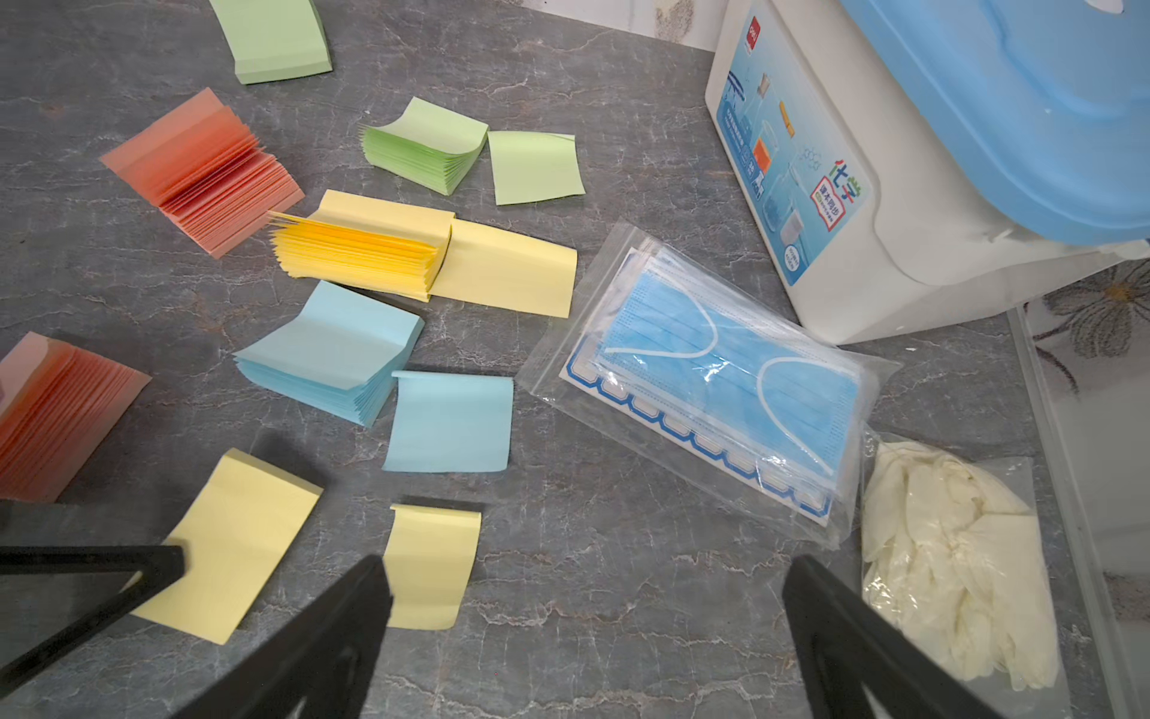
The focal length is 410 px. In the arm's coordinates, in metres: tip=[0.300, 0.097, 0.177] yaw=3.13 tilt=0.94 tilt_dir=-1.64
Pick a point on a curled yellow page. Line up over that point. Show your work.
Curled yellow page: at (432, 564)
Going straight down, the gripper lands at: (565, 574)
Gap right in the image ≈ -0.080 m
Gap up in the image ≈ 0.004 m
Image right, in the arm's axes = (cos(yaw), sin(yaw)) = (cos(3.13), sin(3.13)) = (-1.000, 0.012)
Image up, in the arm's axes = (-sin(yaw), cos(yaw)) = (-0.012, -1.000)
Move = gap right × image right + gap up × image up = -0.080 × (-1.000, 0.012) + 0.004 × (-0.012, -1.000) = (0.080, -0.005) m
New position = tip + move = (0.300, 0.097) + (0.080, -0.005) = (0.380, 0.092) m
Length of the move = √(0.080² + (-0.005)²) = 0.080 m
Lined up to begin with (within 0.02 m)? 0.080 ≥ 0.02, so no
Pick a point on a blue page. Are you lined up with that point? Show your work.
Blue page: at (447, 424)
Going straight down, the gripper lands at: (565, 574)
Gap right in the image ≈ -0.083 m
Gap up in the image ≈ 0.084 m
Image right, in the arm's axes = (cos(yaw), sin(yaw)) = (cos(3.13), sin(3.13)) = (-1.000, 0.012)
Image up, in the arm's axes = (-sin(yaw), cos(yaw)) = (-0.012, -1.000)
Move = gap right × image right + gap up × image up = -0.083 × (-1.000, 0.012) + 0.084 × (-0.012, -1.000) = (0.082, -0.085) m
New position = tip + move = (0.300, 0.097) + (0.082, -0.085) = (0.382, 0.012) m
Length of the move = √(0.082² + (-0.085)²) = 0.118 m
Lined up (within 0.02 m)? 0.118 ≥ 0.02, so no
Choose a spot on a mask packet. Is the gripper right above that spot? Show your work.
Mask packet: at (715, 386)
Going straight down, the gripper lands at: (565, 574)
Gap right in the image ≈ 0.105 m
Gap up in the image ≈ 0.114 m
Image right, in the arm's axes = (cos(yaw), sin(yaw)) = (cos(3.13), sin(3.13)) = (-1.000, 0.012)
Image up, in the arm's axes = (-sin(yaw), cos(yaw)) = (-0.012, -1.000)
Move = gap right × image right + gap up × image up = 0.105 × (-1.000, 0.012) + 0.114 × (-0.012, -1.000) = (-0.106, -0.113) m
New position = tip + move = (0.300, 0.097) + (-0.106, -0.113) = (0.194, -0.016) m
Length of the move = √((-0.106)² + (-0.113)²) = 0.155 m
Lined up (within 0.02 m)? 0.155 ≥ 0.02, so no
